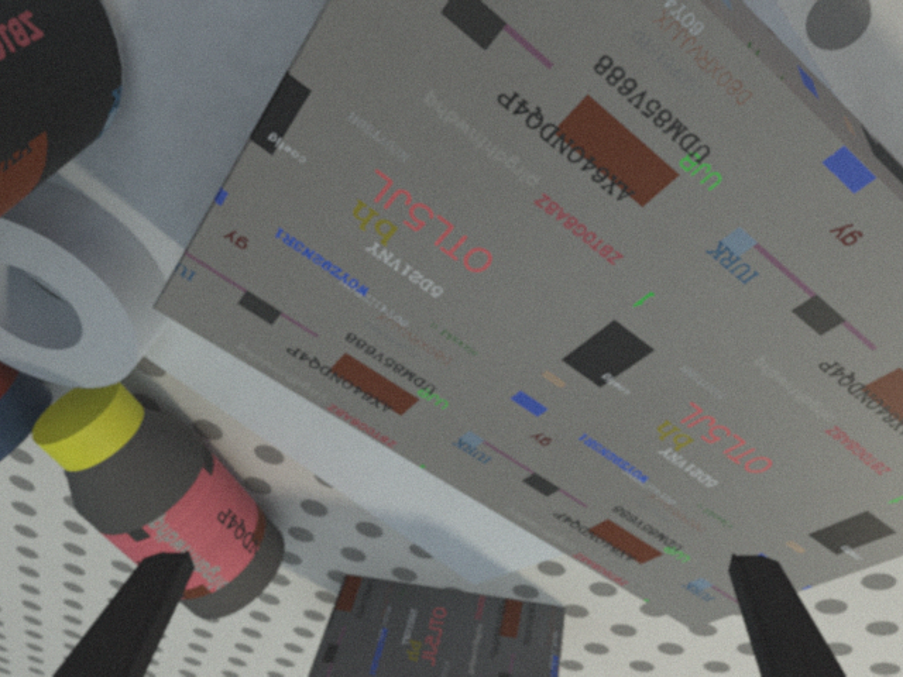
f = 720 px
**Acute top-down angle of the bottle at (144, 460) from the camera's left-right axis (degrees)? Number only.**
68

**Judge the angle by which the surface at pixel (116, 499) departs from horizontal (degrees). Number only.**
36

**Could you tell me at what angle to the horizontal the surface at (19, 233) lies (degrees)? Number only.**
1

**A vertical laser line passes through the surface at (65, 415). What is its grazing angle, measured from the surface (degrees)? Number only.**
0

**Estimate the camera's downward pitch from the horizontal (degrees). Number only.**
46

